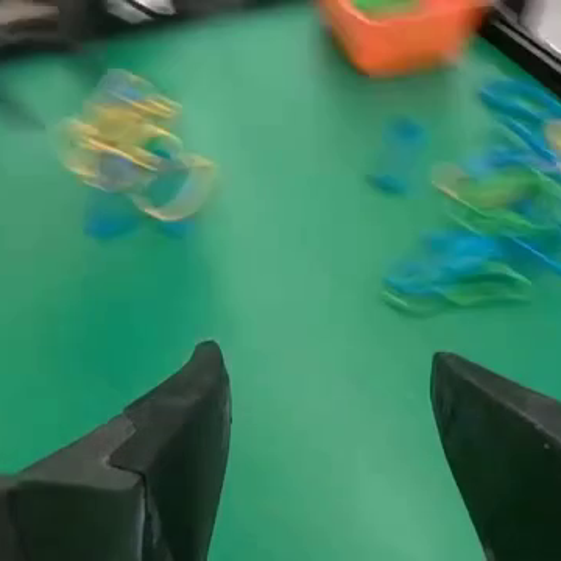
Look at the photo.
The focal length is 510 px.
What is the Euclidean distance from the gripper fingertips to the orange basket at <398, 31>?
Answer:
391 millimetres
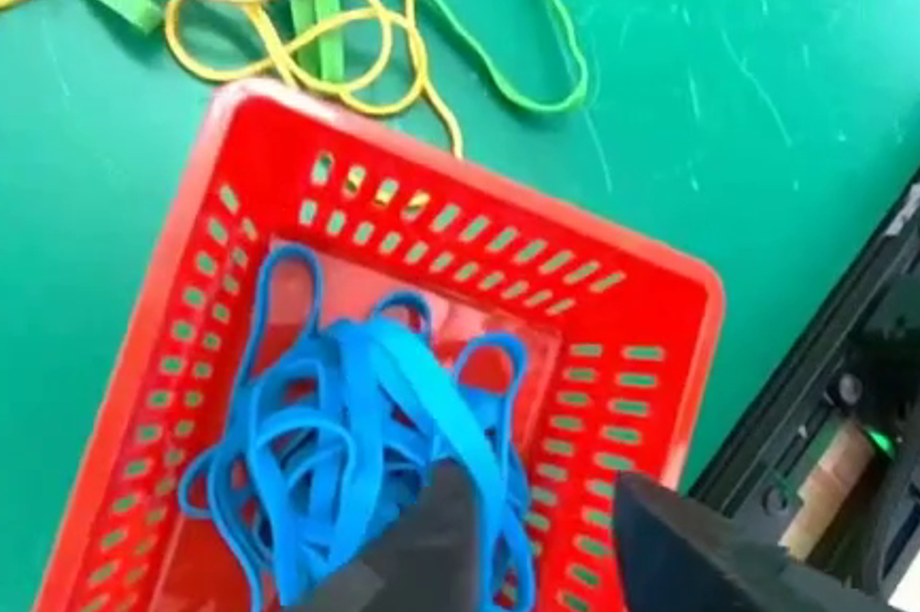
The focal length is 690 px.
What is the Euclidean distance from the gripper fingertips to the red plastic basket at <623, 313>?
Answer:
71 millimetres
